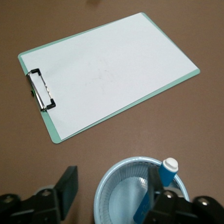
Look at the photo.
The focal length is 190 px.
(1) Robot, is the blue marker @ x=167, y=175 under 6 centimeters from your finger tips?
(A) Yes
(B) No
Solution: A
